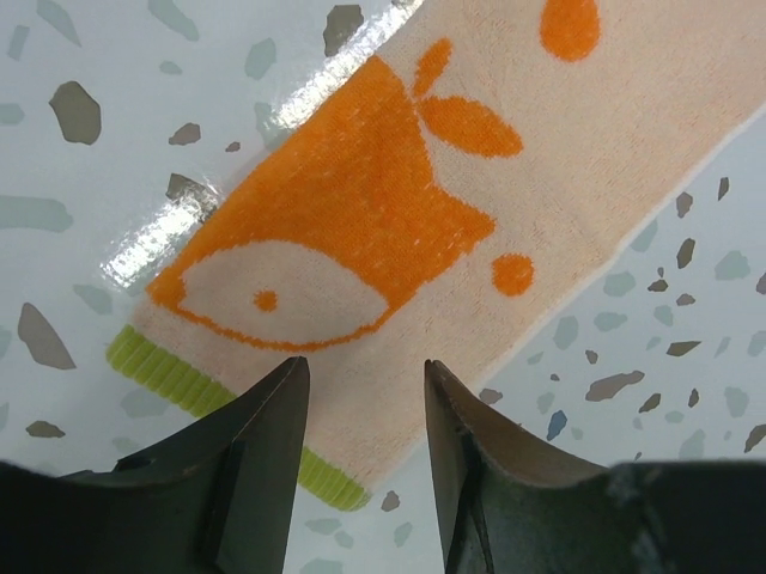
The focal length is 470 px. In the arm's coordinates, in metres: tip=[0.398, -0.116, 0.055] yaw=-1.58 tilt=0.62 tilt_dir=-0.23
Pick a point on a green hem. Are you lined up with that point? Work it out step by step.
Green hem: at (134, 355)
Spot straight below the gripper: (353, 329)
Error right in the picture ≈ -0.082 m
Error up in the picture ≈ -0.007 m
Picture right, in the arm's axes = (cos(yaw), sin(yaw)) = (cos(-1.58), sin(-1.58)) = (-0.009, -1.000)
Picture up, in the arm's axes = (-sin(yaw), cos(yaw)) = (1.000, -0.009)
Move = error right * picture right + error up * picture up = -0.082 * (-0.009, -1.000) + (-0.007) * (1.000, -0.009) = (-0.006, 0.082) m
Target = tip + move = (0.398, -0.116) + (-0.006, 0.082) = (0.392, -0.034) m
Length of the move = sqrt((-0.006)^2 + 0.082^2) = 0.082 m
Lined up (within 0.02 m)? 0.082 >= 0.02, so no
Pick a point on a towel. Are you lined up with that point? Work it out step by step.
Towel: at (472, 178)
Spot straight below the gripper: (353, 329)
Error right in the picture ≈ 0.046 m
Error up in the picture ≈ 0.057 m
Picture right, in the arm's axes = (cos(yaw), sin(yaw)) = (cos(-1.58), sin(-1.58)) = (-0.009, -1.000)
Picture up, in the arm's axes = (-sin(yaw), cos(yaw)) = (1.000, -0.009)
Move = error right * picture right + error up * picture up = 0.046 * (-0.009, -1.000) + 0.057 * (1.000, -0.009) = (0.057, -0.047) m
Target = tip + move = (0.398, -0.116) + (0.057, -0.047) = (0.455, -0.163) m
Length of the move = sqrt(0.057^2 + (-0.047)^2) = 0.074 m
Lined up (within 0.02 m)? 0.074 >= 0.02, so no
